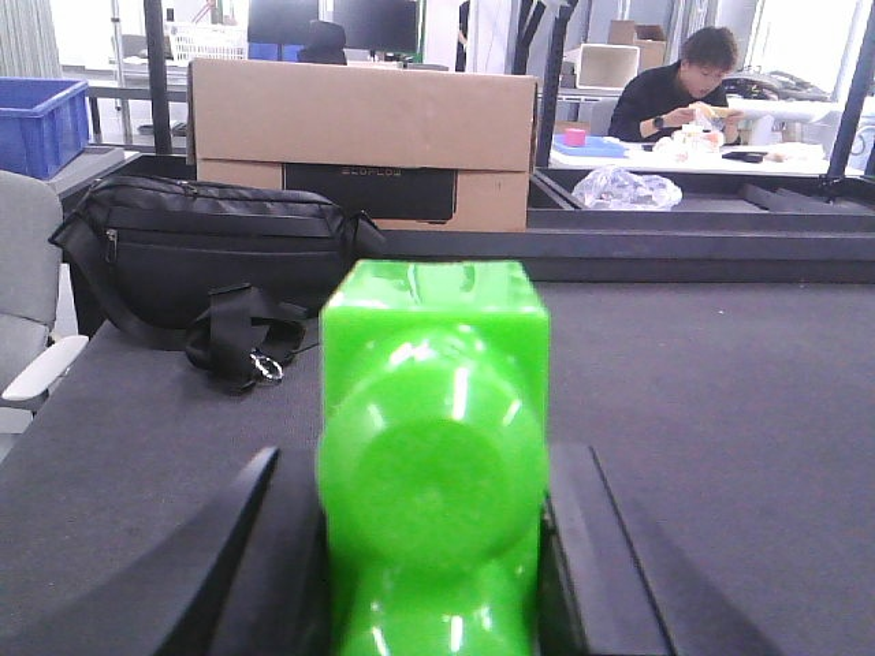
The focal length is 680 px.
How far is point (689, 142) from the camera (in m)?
2.278
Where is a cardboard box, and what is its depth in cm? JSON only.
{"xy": [427, 149], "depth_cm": 91.1}
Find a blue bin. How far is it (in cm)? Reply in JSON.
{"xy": [44, 116], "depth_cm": 134.7}
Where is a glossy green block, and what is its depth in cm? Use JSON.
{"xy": [432, 450], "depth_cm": 7.7}
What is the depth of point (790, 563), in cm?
48.0
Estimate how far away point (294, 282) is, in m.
0.790
